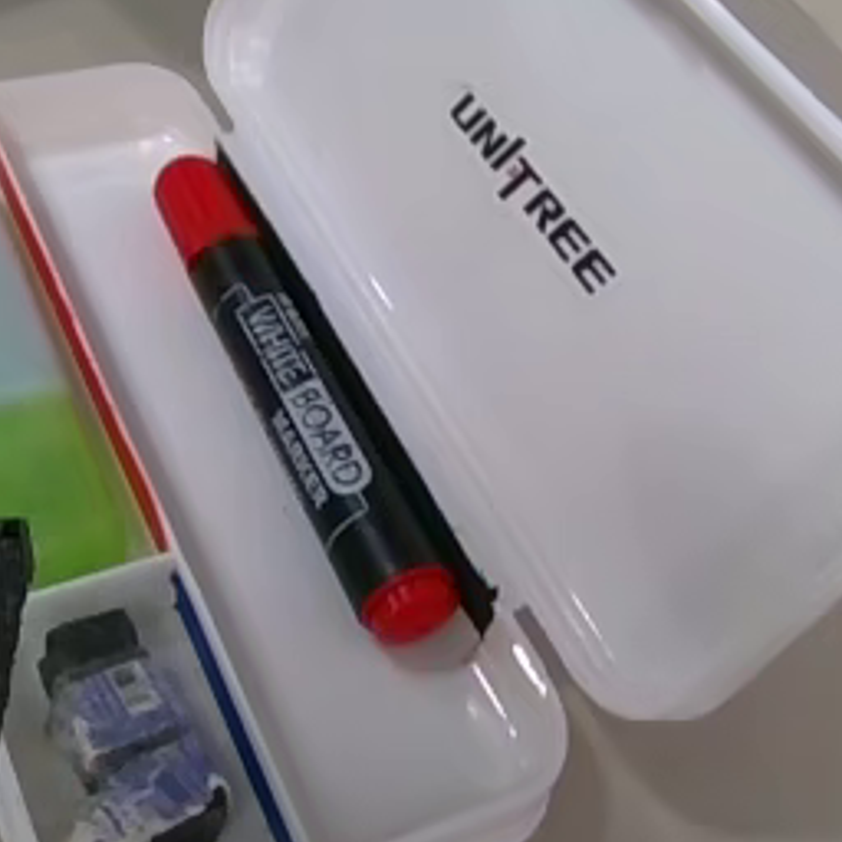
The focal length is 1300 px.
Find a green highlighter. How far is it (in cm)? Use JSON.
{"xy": [27, 455], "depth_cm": 23.4}
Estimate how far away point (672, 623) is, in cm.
21.6
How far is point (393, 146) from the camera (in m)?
0.273
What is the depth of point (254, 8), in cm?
30.5
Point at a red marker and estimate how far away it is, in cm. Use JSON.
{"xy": [393, 573], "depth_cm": 22.4}
